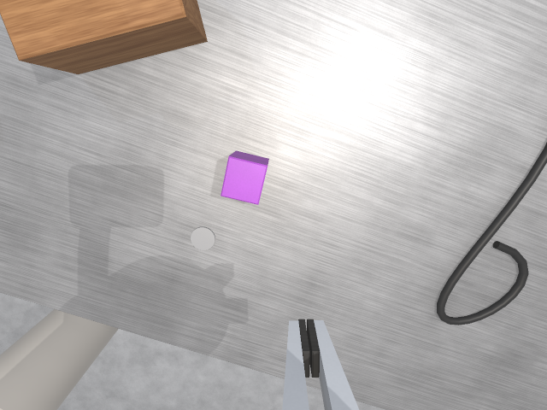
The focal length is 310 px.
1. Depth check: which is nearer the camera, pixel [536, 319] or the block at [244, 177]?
the block at [244, 177]
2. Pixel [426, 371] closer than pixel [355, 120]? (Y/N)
N
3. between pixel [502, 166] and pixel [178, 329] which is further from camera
pixel [178, 329]
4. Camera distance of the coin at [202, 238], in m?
0.261 meters
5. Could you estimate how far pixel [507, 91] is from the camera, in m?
0.231 meters
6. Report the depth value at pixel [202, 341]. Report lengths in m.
0.289 meters
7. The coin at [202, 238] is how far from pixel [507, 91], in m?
0.260 meters
